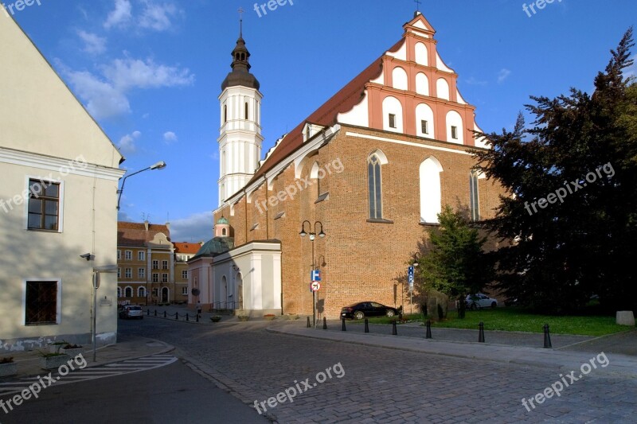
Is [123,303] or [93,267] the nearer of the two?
[93,267]

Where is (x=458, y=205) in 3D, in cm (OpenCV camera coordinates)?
(1075, -49, 3725)

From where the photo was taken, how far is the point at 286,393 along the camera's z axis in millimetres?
9102

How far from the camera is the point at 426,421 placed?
6918mm

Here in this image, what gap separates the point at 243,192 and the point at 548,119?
3622 cm

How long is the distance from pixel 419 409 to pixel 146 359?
10.3m

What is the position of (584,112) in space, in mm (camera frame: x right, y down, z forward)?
(12154, -4542, 22094)

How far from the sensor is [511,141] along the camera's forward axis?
24594mm

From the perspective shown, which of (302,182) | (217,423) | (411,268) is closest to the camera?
(217,423)

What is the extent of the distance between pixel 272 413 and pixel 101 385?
5.01 meters

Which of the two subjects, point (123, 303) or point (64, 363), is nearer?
point (64, 363)

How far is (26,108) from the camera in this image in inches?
682

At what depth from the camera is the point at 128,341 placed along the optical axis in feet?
67.5

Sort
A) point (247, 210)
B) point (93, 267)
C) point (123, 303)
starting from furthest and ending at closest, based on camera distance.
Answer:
point (123, 303) > point (247, 210) > point (93, 267)

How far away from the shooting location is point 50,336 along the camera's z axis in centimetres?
1691

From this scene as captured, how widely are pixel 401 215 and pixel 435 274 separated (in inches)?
280

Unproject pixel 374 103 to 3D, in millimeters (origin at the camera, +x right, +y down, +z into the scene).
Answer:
(3917, -7611, 33781)

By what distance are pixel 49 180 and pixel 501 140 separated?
21.0 meters

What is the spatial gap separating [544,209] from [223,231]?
142 feet

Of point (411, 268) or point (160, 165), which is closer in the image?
point (160, 165)

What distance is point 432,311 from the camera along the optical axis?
2428 cm

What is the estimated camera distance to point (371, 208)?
33469 millimetres

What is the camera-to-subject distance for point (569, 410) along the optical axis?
741cm
